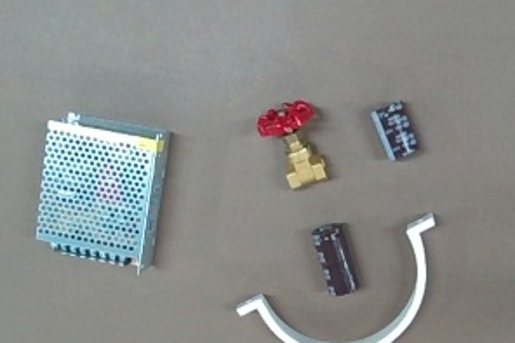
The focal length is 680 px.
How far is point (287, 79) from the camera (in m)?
0.611
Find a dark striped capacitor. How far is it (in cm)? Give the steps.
Location: (331, 241)
Endpoints: (327, 226), (343, 295)
Span in pixels = √((343 − 327)² + (295 − 226)²) = 71 px
True span ≈ 6.5 cm
Depth = focal length × true span / span in pixels = 680 × 6.5 / 71 = 62.3 cm
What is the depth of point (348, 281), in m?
0.611
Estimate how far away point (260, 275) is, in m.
0.641
